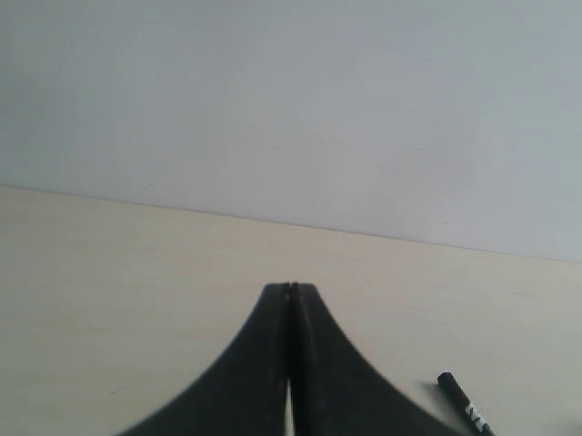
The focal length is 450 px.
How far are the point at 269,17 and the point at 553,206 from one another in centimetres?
58.4

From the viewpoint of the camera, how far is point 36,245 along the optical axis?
0.52 m

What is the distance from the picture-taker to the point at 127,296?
0.47 meters

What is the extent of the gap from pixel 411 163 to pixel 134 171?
42.1cm

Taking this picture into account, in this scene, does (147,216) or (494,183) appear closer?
(147,216)

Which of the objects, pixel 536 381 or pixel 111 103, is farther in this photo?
pixel 111 103

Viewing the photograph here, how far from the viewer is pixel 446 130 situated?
69.2 centimetres

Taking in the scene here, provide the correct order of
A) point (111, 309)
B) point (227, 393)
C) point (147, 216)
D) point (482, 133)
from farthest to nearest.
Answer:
point (482, 133) > point (147, 216) > point (111, 309) > point (227, 393)

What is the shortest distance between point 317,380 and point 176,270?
484 mm

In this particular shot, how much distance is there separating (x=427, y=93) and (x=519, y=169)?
0.22 metres

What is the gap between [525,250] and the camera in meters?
0.82

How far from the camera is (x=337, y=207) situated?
2.375 ft

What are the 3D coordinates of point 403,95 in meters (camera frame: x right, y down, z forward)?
(0.166, -0.149, 0.656)

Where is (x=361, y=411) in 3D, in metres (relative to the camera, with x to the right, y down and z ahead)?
(0.010, 0.031, 0.064)

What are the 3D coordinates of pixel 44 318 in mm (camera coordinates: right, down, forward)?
(-226, 111, 417)

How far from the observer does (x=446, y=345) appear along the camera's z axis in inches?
20.22

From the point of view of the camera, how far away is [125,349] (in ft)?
1.33

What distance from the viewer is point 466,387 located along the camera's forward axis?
0.46 m

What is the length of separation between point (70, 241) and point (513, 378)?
0.53m

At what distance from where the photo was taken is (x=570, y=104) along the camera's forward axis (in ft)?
2.31

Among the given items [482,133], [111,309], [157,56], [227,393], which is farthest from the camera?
[482,133]

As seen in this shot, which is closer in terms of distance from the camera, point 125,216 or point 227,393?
point 227,393

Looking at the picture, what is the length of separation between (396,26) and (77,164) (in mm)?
479
